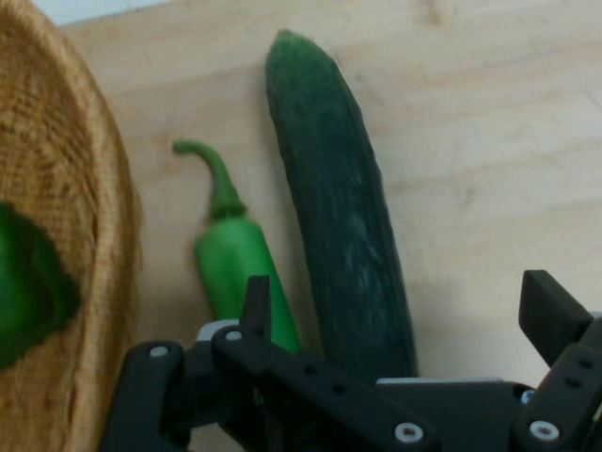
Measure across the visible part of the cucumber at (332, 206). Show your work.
Real span: about 3.3 cm
Opposite edges: (298, 215), (383, 195)
Span in the image = sqrt((383 - 298)^2 + (215 - 195)^2) = 87 px
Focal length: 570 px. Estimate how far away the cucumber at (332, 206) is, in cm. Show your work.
Depth = focal length * real span / span in the image = 570 * 3.3 / 87 = 21.6 cm
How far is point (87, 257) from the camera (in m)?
0.26
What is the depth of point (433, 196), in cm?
25.3
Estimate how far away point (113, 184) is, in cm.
19.3
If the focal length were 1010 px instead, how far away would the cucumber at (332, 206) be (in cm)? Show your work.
Depth = focal length * real span / span in the image = 1010 * 3.3 / 87 = 38.3 cm
